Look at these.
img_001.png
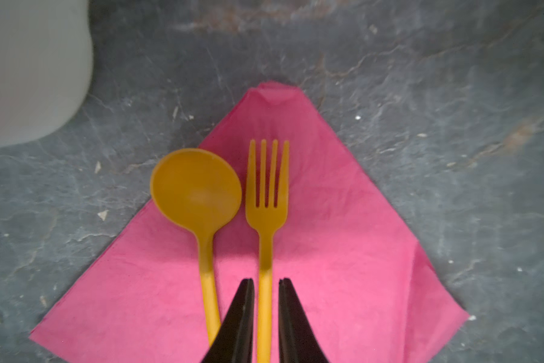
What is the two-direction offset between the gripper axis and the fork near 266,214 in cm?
Right: 0.2 cm / up: 2.4 cm
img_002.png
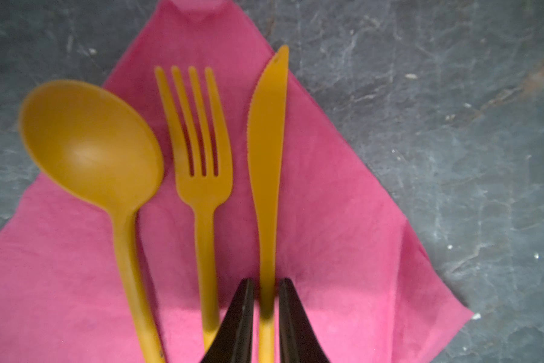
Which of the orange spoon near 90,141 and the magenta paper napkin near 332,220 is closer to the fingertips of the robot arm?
The magenta paper napkin
